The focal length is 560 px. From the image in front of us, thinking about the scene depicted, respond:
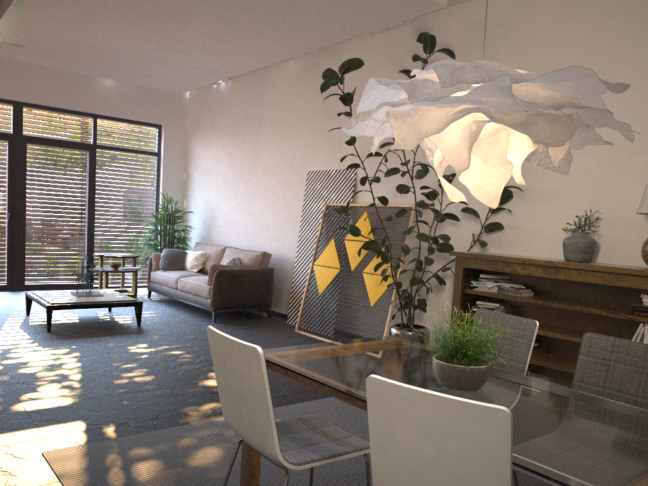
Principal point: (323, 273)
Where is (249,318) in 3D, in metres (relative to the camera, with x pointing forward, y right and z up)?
(7.61, -1.02, -0.61)

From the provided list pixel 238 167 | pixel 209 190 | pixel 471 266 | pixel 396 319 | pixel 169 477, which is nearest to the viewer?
pixel 169 477

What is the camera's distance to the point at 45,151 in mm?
8904

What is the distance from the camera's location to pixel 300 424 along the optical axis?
247cm

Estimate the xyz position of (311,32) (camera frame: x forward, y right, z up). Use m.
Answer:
(6.15, -0.14, 2.65)

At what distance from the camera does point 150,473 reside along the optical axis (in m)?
2.90

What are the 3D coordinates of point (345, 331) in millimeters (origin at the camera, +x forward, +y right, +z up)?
(6232, 243, -646)

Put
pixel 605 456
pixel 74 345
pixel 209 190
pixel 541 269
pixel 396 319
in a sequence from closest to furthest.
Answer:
pixel 605 456 < pixel 541 269 < pixel 74 345 < pixel 396 319 < pixel 209 190

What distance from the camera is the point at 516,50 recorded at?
196 inches

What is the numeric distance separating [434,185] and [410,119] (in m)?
3.76

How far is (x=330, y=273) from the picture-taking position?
6.64m

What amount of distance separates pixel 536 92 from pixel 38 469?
290cm

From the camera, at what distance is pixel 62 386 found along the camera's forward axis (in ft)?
13.9

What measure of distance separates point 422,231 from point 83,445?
3.85 metres

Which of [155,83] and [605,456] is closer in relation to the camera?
[605,456]

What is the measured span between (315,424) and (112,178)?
830 cm

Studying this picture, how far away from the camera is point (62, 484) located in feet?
8.99

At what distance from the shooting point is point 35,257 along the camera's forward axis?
8.98 meters

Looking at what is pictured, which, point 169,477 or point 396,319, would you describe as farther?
point 396,319

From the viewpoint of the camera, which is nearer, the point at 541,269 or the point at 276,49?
the point at 541,269

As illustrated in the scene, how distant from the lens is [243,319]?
7484 mm

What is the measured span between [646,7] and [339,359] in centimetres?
363

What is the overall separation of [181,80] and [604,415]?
818 cm
